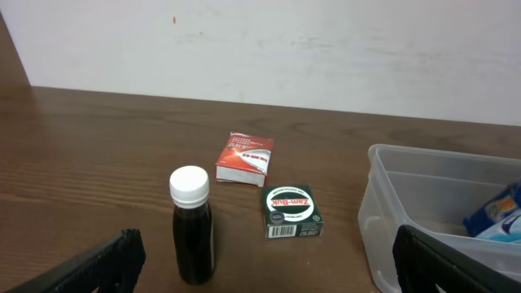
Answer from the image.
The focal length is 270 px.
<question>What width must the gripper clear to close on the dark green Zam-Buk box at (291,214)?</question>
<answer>6.1 centimetres</answer>
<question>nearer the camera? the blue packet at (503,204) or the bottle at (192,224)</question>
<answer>the bottle</answer>
